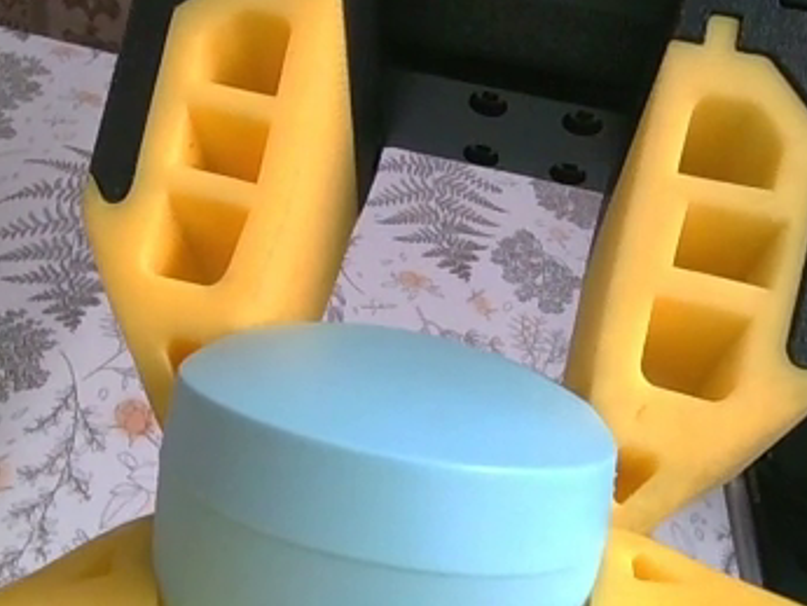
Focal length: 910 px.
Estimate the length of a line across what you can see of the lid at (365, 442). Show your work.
Actual size ~ 3.5 cm
Opposite edges: (171, 407), (611, 487)
Size in pixels = sqrt((611 - 171)**2 + (487 - 407)**2) = 447 px
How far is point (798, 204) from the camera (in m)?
0.098
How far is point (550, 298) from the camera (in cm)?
55.7
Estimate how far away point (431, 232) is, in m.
0.583
